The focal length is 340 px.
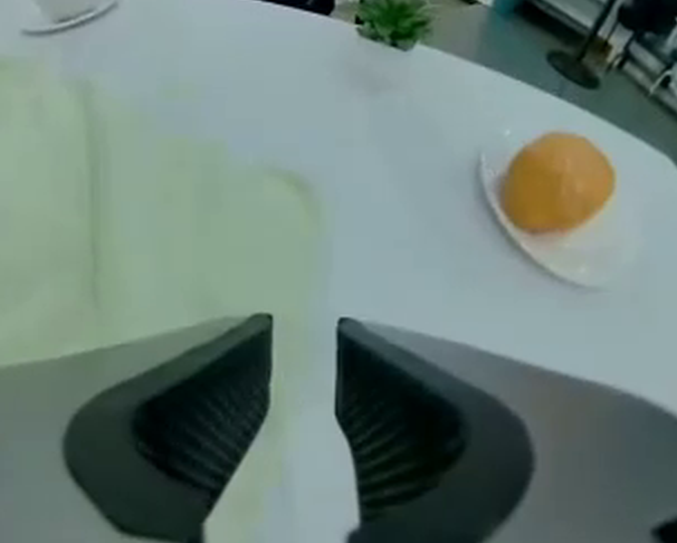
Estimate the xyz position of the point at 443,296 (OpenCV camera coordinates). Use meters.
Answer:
(0.062, 0.016, 0.204)

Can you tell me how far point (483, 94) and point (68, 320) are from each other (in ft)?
1.269

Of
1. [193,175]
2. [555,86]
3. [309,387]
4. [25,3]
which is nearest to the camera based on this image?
[309,387]

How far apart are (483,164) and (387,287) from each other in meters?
0.135

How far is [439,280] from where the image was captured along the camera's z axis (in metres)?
0.208

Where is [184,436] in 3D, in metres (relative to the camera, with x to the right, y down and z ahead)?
(-0.036, 0.042, 0.079)

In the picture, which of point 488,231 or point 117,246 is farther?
point 488,231

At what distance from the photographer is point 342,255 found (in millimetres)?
205

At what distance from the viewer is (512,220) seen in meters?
0.224

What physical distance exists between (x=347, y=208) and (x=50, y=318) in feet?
0.635

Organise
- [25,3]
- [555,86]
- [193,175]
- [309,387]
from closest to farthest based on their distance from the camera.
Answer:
1. [309,387]
2. [193,175]
3. [25,3]
4. [555,86]

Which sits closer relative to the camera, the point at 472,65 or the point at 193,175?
the point at 193,175

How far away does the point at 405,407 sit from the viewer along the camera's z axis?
0.083 meters

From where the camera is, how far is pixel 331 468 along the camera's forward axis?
16.2 centimetres

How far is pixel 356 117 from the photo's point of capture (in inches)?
10.02

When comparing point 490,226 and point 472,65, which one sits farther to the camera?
point 472,65

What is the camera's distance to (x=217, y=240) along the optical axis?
197 millimetres

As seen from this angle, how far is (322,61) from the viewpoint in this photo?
282mm

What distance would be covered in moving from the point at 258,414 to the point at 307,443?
0.199ft

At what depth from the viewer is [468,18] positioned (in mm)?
1926

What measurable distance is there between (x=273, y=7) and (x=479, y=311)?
1.307ft

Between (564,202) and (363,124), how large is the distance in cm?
15.9

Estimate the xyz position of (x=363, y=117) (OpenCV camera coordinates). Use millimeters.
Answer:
(22, -125, 256)
